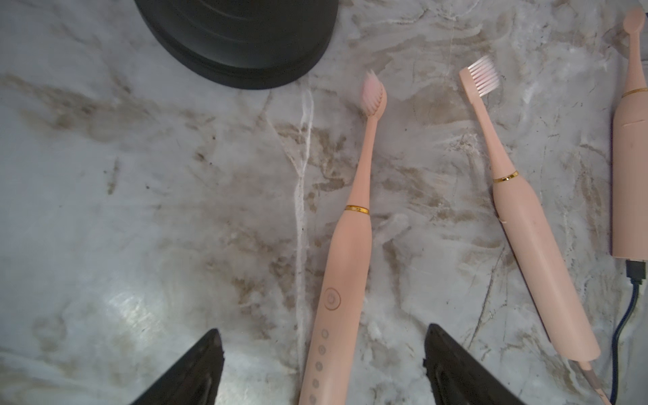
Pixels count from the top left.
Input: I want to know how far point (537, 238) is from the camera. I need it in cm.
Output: Relative to the camera, point (537, 238) sits at a depth of 15.7cm.
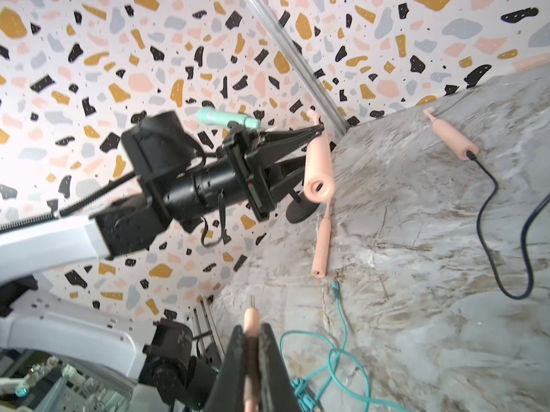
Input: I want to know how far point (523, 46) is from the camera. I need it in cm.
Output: Relative to the camera, point (523, 46) sits at a depth of 45.8cm.
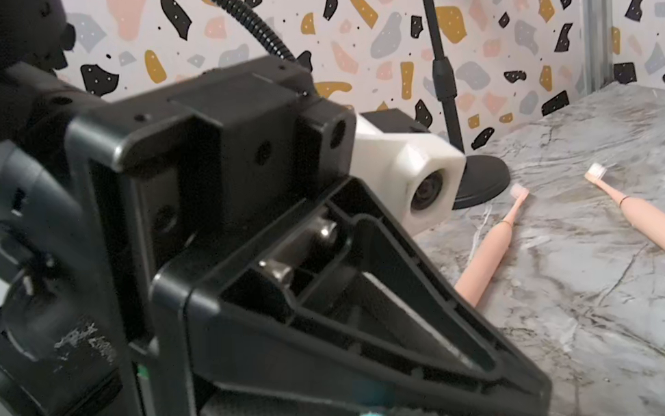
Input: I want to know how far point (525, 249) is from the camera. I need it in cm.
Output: Relative to the camera, point (525, 249) sits at a depth of 42.9cm.
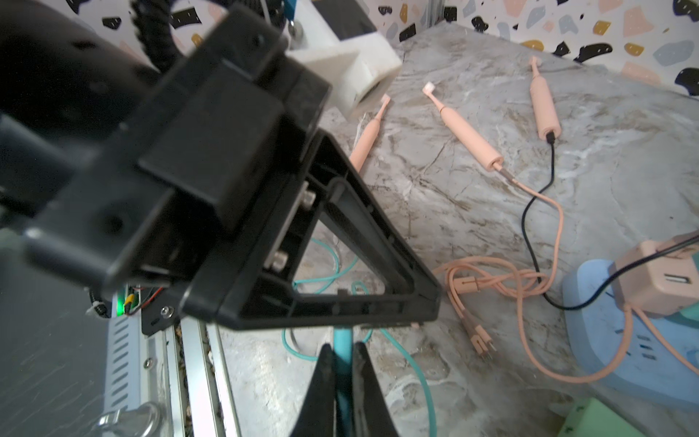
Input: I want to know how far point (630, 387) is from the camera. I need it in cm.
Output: Relative to the camera, point (630, 387) sits at a depth of 18.5cm.
